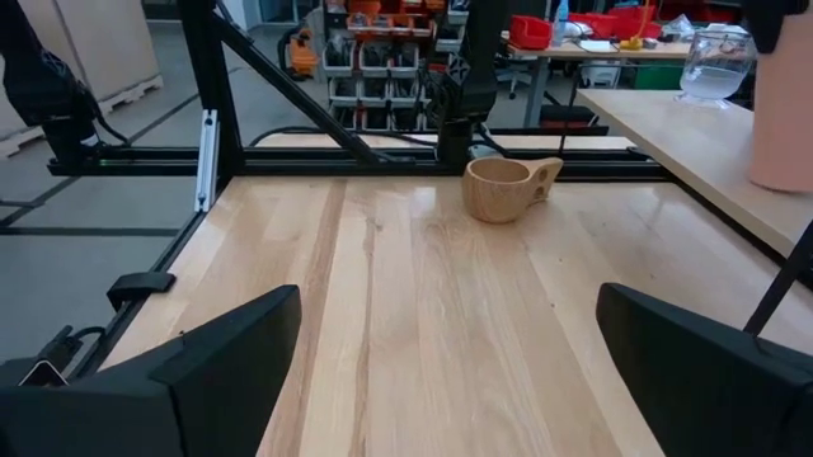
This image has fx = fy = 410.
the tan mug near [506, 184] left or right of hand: Right
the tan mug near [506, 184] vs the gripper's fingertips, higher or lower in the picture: Higher
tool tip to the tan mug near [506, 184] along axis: 41.0 cm
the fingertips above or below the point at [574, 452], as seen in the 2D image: Above
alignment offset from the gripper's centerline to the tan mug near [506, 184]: Right: 11.2 cm, down: 7.2 cm
